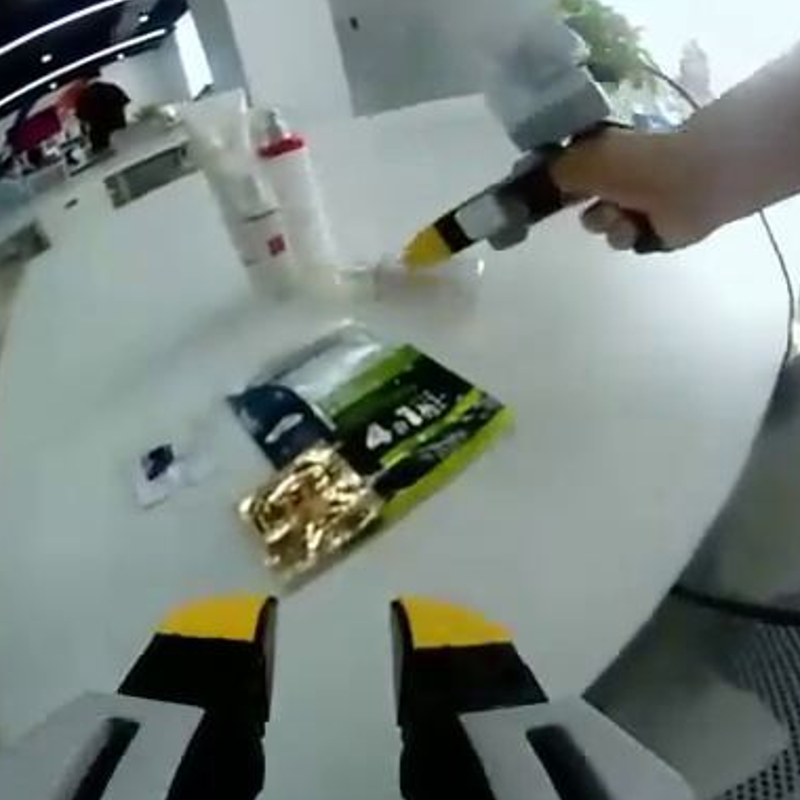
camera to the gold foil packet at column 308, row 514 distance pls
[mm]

It's roughly 214 millimetres from the lens.

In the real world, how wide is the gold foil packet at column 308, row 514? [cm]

Something like 5.9 centimetres.

